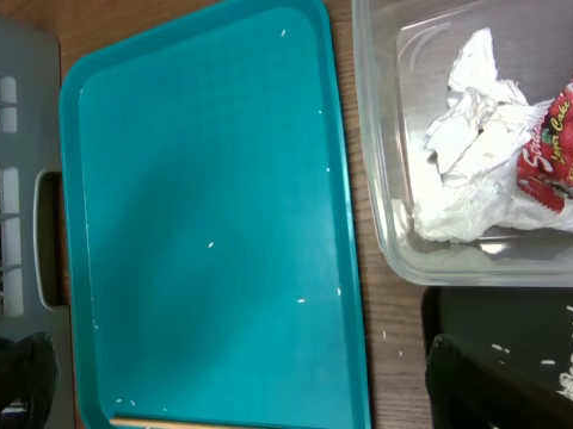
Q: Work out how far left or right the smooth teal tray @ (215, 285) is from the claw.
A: left: 24 mm
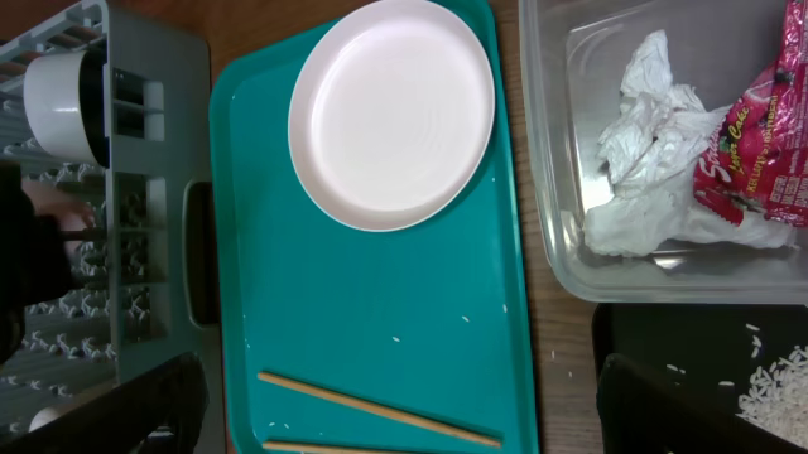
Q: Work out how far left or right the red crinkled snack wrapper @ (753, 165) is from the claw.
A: right: 173 mm
